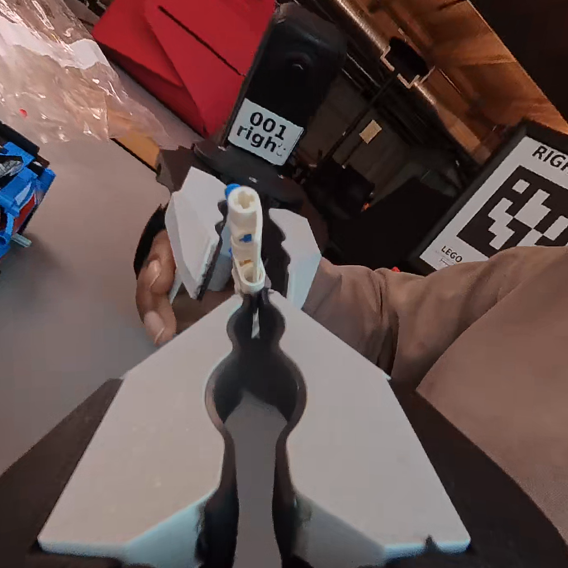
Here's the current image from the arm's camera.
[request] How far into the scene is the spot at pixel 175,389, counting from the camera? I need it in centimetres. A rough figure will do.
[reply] 9 centimetres
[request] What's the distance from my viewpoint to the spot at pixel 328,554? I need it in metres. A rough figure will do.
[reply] 0.07 metres
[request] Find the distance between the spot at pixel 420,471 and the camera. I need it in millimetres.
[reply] 74 millimetres
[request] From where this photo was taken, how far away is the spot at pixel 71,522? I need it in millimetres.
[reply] 61 millimetres
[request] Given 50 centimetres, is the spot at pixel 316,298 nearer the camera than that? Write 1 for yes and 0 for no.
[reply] 1
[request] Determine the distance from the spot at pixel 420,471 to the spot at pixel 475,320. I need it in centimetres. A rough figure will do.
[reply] 33 centimetres
